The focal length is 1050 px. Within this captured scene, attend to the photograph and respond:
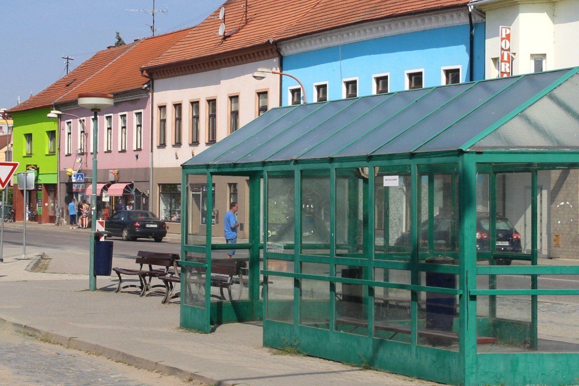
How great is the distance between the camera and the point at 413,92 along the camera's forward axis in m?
12.4

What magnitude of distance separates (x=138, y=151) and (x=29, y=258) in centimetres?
2419

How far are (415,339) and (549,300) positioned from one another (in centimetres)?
138

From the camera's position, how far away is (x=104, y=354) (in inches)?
514

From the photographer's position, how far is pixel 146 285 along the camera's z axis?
20.5m

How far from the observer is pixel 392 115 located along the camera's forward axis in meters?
12.1

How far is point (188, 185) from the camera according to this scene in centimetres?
1521

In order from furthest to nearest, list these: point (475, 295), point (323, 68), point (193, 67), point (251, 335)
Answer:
point (193, 67)
point (323, 68)
point (251, 335)
point (475, 295)

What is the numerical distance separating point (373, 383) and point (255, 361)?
2.01m

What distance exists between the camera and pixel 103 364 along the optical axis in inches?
491

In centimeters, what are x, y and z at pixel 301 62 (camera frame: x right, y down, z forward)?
(49, -522, 4181)

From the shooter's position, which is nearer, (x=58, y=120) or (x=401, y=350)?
(x=401, y=350)

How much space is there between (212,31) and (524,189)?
4118 centimetres

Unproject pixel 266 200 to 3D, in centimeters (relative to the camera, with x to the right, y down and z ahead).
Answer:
(-29, 9, 1334)

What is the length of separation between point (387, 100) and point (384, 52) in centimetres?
2439

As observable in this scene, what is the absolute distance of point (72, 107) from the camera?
215 ft

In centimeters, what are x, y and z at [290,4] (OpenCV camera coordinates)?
(3, -848, 4686)

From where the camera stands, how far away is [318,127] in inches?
521

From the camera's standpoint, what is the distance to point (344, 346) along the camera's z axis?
1153cm

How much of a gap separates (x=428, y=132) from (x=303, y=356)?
3137 millimetres

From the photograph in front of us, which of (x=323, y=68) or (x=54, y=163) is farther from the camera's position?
(x=54, y=163)

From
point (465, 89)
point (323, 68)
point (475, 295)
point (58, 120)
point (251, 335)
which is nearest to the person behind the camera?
point (475, 295)
